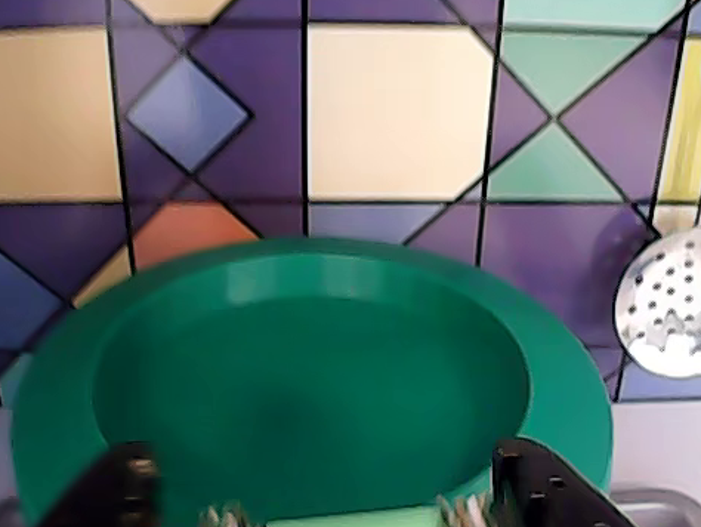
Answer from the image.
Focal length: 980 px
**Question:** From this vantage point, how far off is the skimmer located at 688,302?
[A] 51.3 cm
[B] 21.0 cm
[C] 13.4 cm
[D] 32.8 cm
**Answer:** [D] 32.8 cm

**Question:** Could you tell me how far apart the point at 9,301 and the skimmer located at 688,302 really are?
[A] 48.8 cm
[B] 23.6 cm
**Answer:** [B] 23.6 cm

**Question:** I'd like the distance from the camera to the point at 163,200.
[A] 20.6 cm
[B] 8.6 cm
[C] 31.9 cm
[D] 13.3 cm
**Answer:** [C] 31.9 cm

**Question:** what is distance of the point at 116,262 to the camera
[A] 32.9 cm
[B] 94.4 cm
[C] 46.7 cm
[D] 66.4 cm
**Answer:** [A] 32.9 cm

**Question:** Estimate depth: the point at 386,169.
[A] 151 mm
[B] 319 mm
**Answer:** [B] 319 mm

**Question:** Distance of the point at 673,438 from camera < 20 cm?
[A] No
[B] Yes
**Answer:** [A] No

